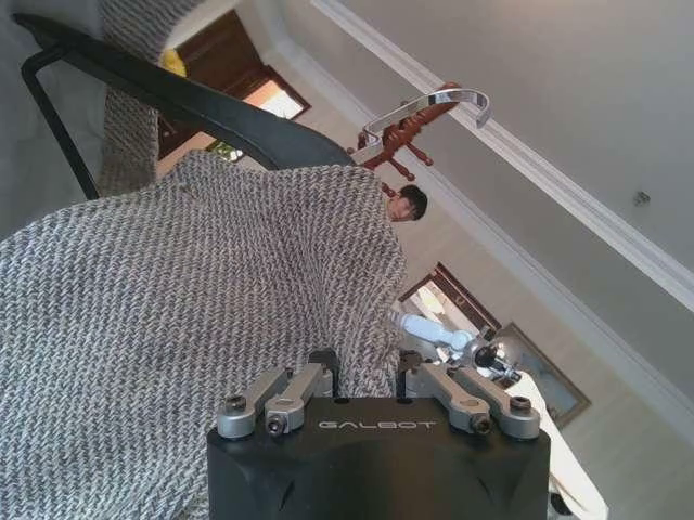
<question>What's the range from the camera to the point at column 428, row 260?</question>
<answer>Estimated at 385 cm.</answer>
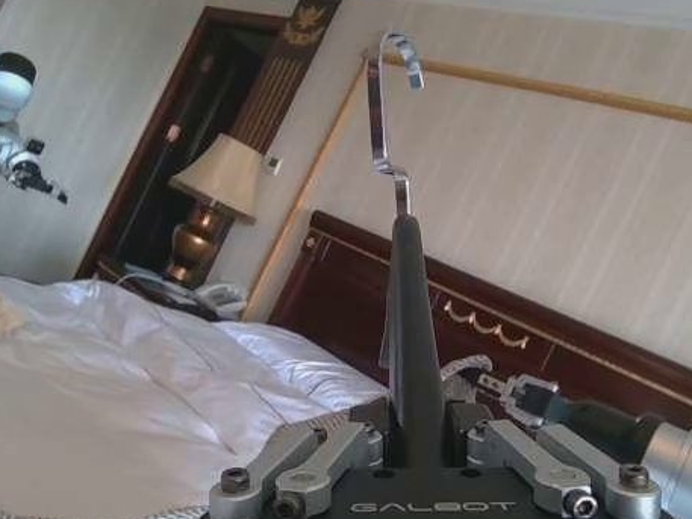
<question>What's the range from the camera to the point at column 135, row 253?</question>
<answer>Estimated at 393 cm.</answer>
